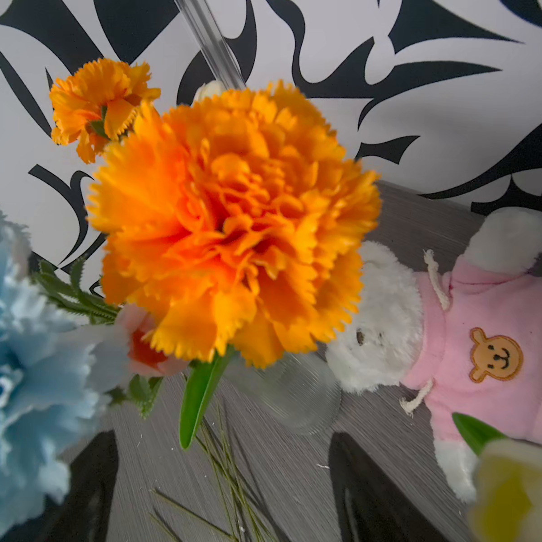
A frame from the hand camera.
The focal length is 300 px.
Where is the orange marigold at (234, 207) relative to my fingertips, in my own frame, in cm? Count left and down and forward as positive. Answer: (0.1, -7.0, 0.4)
Is 10 cm more than the distance from the fingertips to the vase at (310, 398)? True or false? Answer: false
I need to line up with the teddy at (514, 348). How far sideways, in cm? Count left as positive. Answer: -20.3
Estimate how far from the lens the teddy at (514, 348) is. Report lengths in cm. Answer: 22.2
